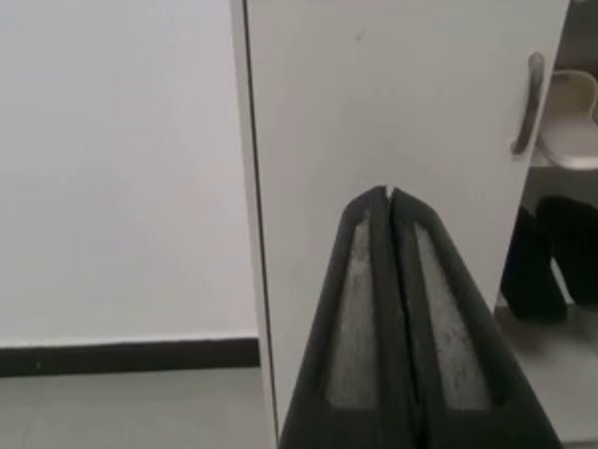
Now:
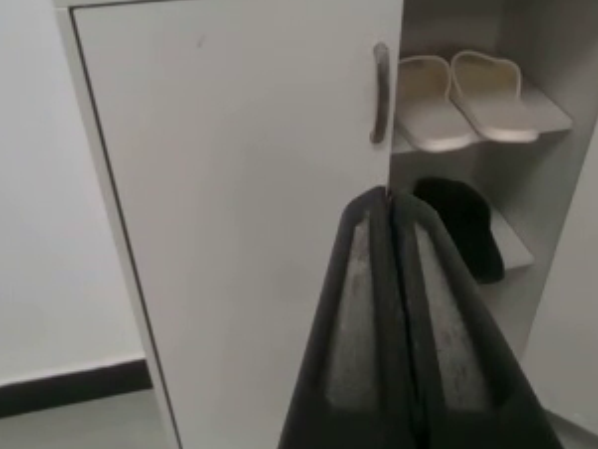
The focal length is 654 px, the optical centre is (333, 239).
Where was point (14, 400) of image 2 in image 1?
[127, 358]
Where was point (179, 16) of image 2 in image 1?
[344, 10]
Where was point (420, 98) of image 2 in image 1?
[562, 113]
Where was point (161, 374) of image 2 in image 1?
[270, 353]
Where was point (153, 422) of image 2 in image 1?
[255, 398]
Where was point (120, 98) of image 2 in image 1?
[277, 83]
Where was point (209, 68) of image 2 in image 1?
[364, 63]
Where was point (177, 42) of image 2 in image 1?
[338, 35]
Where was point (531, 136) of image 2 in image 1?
out of view
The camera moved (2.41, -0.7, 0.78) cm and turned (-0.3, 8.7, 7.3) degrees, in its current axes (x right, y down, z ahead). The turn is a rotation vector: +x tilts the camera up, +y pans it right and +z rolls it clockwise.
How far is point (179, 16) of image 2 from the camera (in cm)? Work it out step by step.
In image 1: (344, 10)
Lens distortion: small
With the camera's turn undone = (344, 10) rotated by (0.3, -8.7, -7.3) degrees = (214, 10)
Disparity in x = 214 − 179 = 35 px
Pixels from centre = 214 − 333 = -119 px
Depth = (focal length × move right − pixels from centre × move ahead) ÷ disparity = (654 × 2.41 − (-119) × 0.78) ÷ 35 = (1576.14 − (-92.82)) ÷ 35 = 1668.96 ÷ 35 = 47.7 cm
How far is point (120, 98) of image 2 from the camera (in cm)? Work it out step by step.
In image 1: (277, 83)
Lens distortion: small
With the camera's turn undone = (277, 83) rotated by (0.3, -8.7, -7.3) degrees = (155, 90)
Disparity in x = 155 − 120 = 35 px
Pixels from centre = 155 − 333 = -178 px
Depth = (focal length × move right − pixels from centre × move ahead) ÷ disparity = (654 × 2.41 − (-178) × 0.78) ÷ 35 = (1576.14 − (-138.84)) ÷ 35 = 1714.98 ÷ 35 = 49.0 cm
